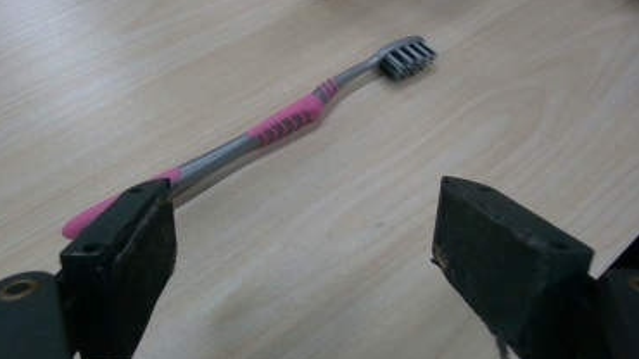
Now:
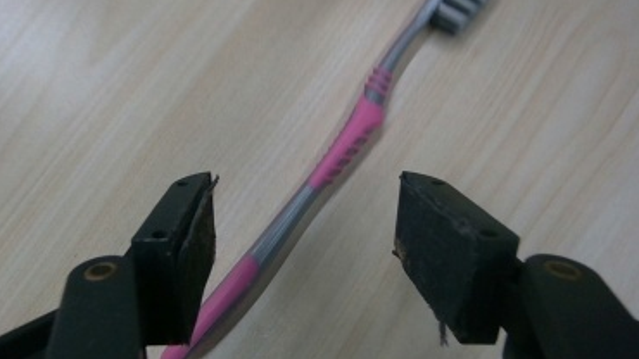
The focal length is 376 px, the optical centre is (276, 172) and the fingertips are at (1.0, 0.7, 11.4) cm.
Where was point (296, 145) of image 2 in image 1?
[249, 115]
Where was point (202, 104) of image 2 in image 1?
[194, 75]
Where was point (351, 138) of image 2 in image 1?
[291, 112]
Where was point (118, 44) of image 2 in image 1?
[151, 25]
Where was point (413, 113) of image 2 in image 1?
[347, 120]
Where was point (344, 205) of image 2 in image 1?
[268, 165]
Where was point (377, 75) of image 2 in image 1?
[328, 83]
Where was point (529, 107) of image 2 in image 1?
[435, 139]
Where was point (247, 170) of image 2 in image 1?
[206, 123]
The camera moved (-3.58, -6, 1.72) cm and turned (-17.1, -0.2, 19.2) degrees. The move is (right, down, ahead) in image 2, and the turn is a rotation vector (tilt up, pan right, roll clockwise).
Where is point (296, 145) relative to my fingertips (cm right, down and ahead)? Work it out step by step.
Same point in image 1: (249, 115)
Lens distortion: small
Without the rotation = (249, 115) rotated by (17.1, 0.2, -19.2) degrees = (209, 7)
Parallax in y = 7 - 145 = -138 px
Pixels from centre = 7 - 172 = -165 px
Depth = (focal length * move down - pixels from centre * move ahead) / parallax = (376 * (-6) - (-165) * 1.72) / (-138) = (-2256 - (-283.8)) / (-138) = -1972.2 / (-138) = 14.3 cm
Right of the camera = (x - centre x) * depth / focal length = (296 - 276) * 14.3 / 376 = 0.8 cm
Down from the camera = (y - centre y) * depth / focal length = (145 - 172) * 14.3 / 376 = -1.0 cm
From the fingertips = (right, down, depth) - fingertips = (0.8, -1.0, 14.3) - (1.0, 0.7, 11.4) = (-0.2, -1.7, 2.9) cm
Between the fingers? no
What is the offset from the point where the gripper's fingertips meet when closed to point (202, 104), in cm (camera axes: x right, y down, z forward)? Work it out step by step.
Same point in image 1: (194, 75)
Lens distortion: small
Without the rotation = (194, 75) rotated by (17.1, 0.2, -19.2) degrees = (135, -18)
Parallax in y = -18 - 104 = -122 px
Pixels from centre = -18 - 172 = -190 px
Depth = (focal length * move down - pixels from centre * move ahead) / parallax = (376 * (-6) - (-190) * 1.72) / (-122) = (-2256 - (-326.8)) / (-122) = -1929.2 / (-122) = 15.8 cm
Right of the camera = (x - centre x) * depth / focal length = (202 - 276) * 15.8 / 376 = -3.1 cm
Down from the camera = (y - centre y) * depth / focal length = (104 - 172) * 15.8 / 376 = -2.9 cm
From the fingertips = (right, down, depth) - fingertips = (-3.1, -2.9, 15.8) - (1.0, 0.7, 11.4) = (-4.1, -3.6, 4.4) cm
Between the fingers? no
